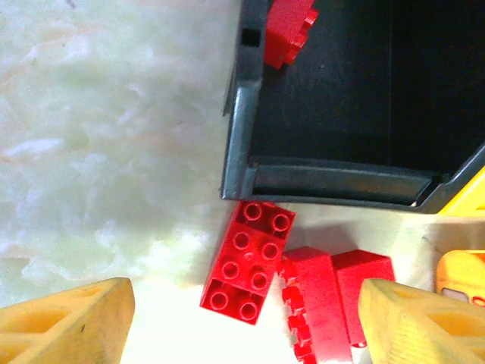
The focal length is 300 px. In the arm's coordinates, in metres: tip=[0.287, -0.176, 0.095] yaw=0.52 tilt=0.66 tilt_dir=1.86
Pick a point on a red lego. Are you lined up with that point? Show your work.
Red lego: at (248, 262)
Where the gripper would land if lowered straight down: (225, 253)
Offset right in the image ≈ 0.013 m
Offset up in the image ≈ -0.004 m
Image right, in the arm's axes = (cos(yaw), sin(yaw)) = (cos(0.52), sin(0.52)) = (0.868, 0.497)
Image up, in the arm's axes = (-sin(yaw), cos(yaw)) = (-0.497, 0.868)
Move = offset right · image right + offset up · image up = 0.013 · (0.868, 0.497) + (-0.004) · (-0.497, 0.868) = (0.013, 0.003) m
New position = tip + move = (0.287, -0.176) + (0.013, 0.003) = (0.300, -0.173) m
Length of the move = √(0.013² + 0.003²) = 0.013 m
Lined up (within 0.02 m)? 0.013 < 0.02, so yes
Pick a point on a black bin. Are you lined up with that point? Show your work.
Black bin: at (341, 99)
Where the gripper would land if lowered straight down: (225, 253)
Offset right in the image ≈ 0.074 m
Offset up in the image ≈ 0.095 m
Image right, in the arm's axes = (cos(yaw), sin(yaw)) = (cos(0.52), sin(0.52)) = (0.868, 0.497)
Image up, in the arm's axes = (-sin(yaw), cos(yaw)) = (-0.497, 0.868)
Move = offset right · image right + offset up · image up = 0.074 · (0.868, 0.497) + 0.095 · (-0.497, 0.868) = (0.017, 0.119) m
New position = tip + move = (0.287, -0.176) + (0.017, 0.119) = (0.304, -0.057) m
Length of the move = √(0.017² + 0.119²) = 0.120 m
Lined up (within 0.02 m)? 0.120 ≥ 0.02, so no
